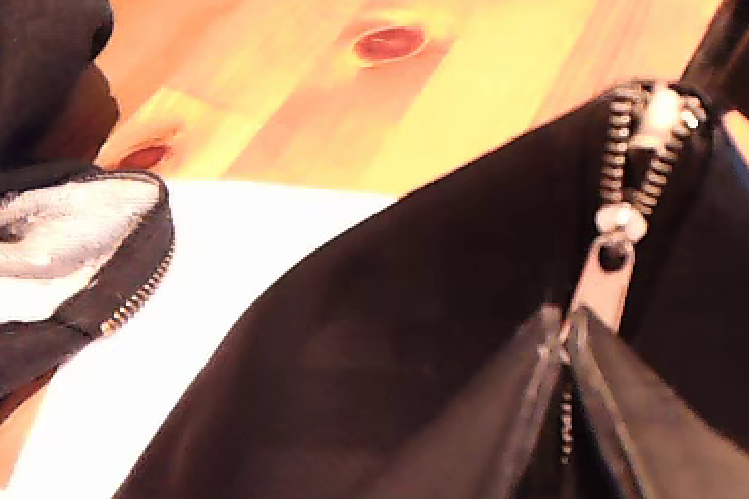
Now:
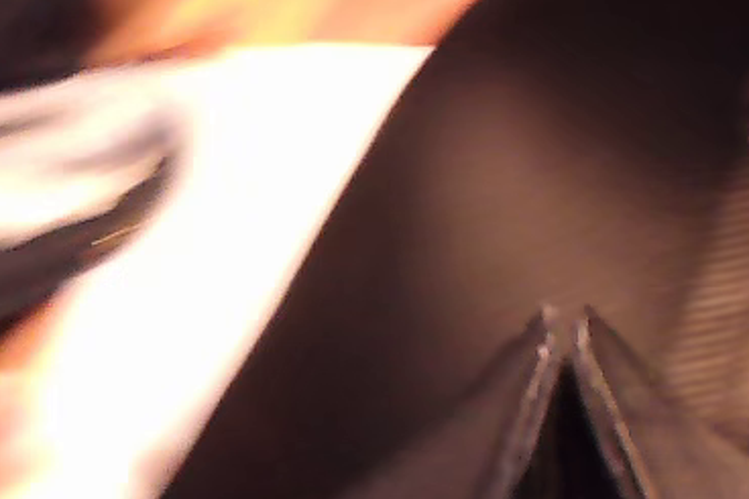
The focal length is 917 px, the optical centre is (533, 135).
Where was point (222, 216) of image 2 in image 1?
[152, 322]
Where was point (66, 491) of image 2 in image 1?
out of view
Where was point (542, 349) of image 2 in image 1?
on the gripper
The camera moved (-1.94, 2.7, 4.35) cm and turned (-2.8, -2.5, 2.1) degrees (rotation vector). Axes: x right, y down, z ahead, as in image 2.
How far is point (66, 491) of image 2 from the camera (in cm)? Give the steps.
Match in image 1: out of view, so can't triangulate
Depth: about 22.4 cm
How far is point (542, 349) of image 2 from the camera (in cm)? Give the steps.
Match in image 1: it moves with the camera, so can't triangulate
Depth: about 11.5 cm
